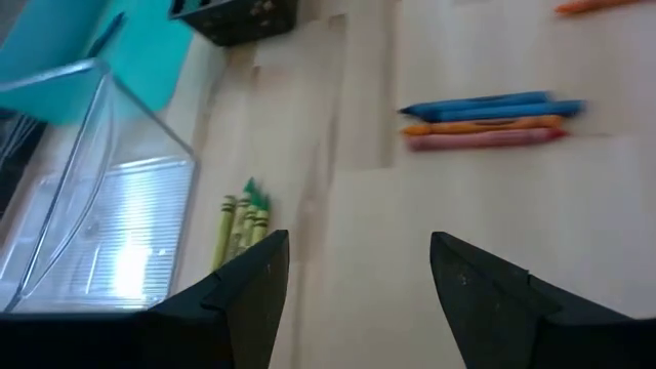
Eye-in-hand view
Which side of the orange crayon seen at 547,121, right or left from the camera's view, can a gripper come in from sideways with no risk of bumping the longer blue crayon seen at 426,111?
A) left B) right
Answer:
B
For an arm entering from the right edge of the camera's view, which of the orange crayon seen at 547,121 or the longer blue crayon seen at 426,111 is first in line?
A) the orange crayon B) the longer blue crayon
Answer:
A
